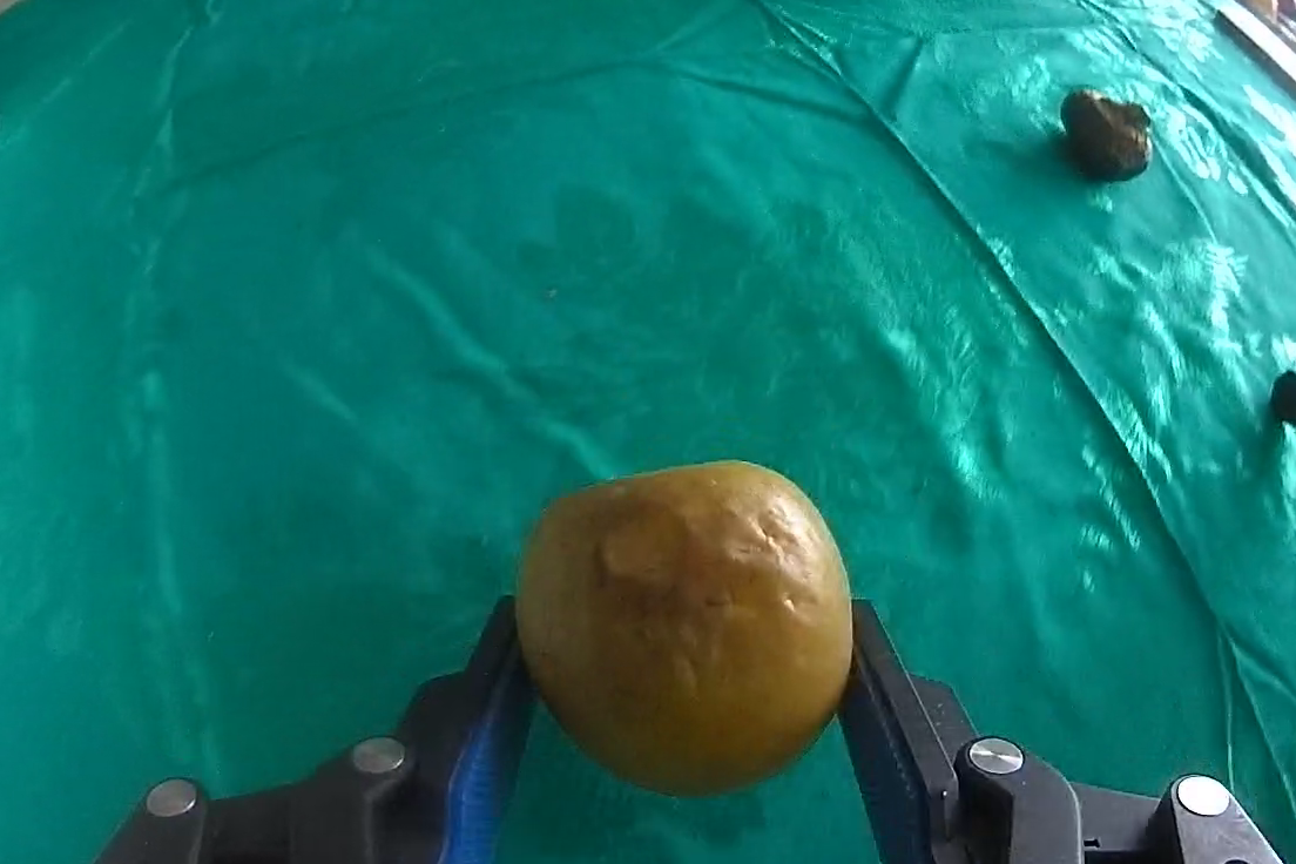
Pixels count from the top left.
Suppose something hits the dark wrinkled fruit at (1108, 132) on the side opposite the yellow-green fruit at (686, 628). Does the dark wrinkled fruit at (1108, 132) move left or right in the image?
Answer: Left.
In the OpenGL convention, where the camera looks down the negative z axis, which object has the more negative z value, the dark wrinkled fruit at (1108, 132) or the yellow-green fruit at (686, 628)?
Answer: The dark wrinkled fruit.
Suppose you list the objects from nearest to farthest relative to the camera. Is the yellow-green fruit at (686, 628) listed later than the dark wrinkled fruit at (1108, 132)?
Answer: No.
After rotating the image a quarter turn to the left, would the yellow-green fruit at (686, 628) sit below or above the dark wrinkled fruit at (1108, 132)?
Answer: Below.
